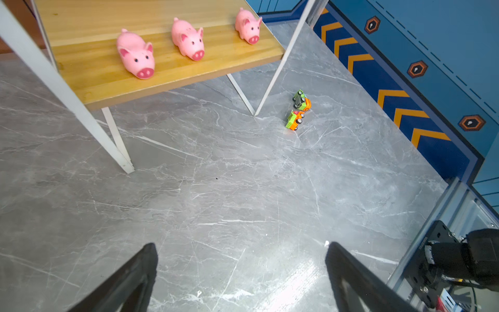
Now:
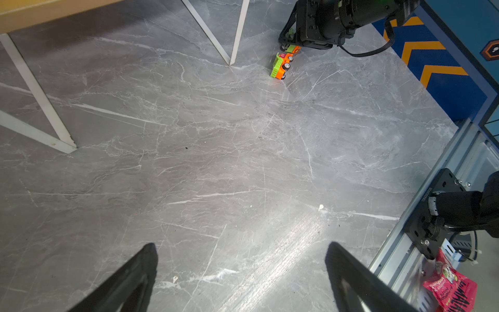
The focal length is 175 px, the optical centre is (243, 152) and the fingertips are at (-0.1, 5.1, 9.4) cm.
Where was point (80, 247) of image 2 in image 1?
[126, 253]
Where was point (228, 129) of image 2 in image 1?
[250, 166]
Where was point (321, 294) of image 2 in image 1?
out of view
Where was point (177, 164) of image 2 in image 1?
[208, 191]
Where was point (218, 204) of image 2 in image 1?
[239, 229]
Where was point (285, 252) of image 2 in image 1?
[295, 281]
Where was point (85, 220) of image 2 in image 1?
[132, 229]
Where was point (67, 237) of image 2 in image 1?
[117, 243]
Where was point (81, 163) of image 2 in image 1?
[136, 182]
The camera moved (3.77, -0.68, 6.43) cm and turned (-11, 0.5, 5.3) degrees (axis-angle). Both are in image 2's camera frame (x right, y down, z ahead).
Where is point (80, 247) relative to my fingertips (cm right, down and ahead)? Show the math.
In image 1: (126, 253)
Lens distortion: small
With the camera's turn undone = (126, 253) rotated by (11, -0.5, -5.3) degrees = (142, 222)
Parallax in x = 142 - 80 = 62 px
Pixels from centre = 142 - 243 = -101 px
Depth = (focal length · move right - pixels from centre · move ahead) / parallax = (175 · 3.77 - (-101) · 6.43) / 62 = (659.75 - (-649.43)) / 62 = 1309.18 / 62 = 21.1 cm
Right of the camera ≈ -19.6 cm
Down from the camera ≈ 10.7 cm
From the fingertips = (right, down, depth) - fingertips = (-19.6, 10.7, 21.1) - (-0.1, 5.1, 9.4) = (-19.5, 5.6, 11.7) cm
Would closing now pinch that exact spot? no
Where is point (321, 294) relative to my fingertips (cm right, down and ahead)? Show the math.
In image 1: out of view, so can't triangulate
Depth by eye ≈ 27.0 cm
Right of the camera ≈ 12.2 cm
Down from the camera ≈ 20.5 cm
From the fingertips = (right, down, depth) - fingertips = (12.2, 20.5, 27.0) - (-0.1, 5.1, 9.4) = (12.3, 15.4, 17.6) cm
Would closing now pinch that exact spot? no
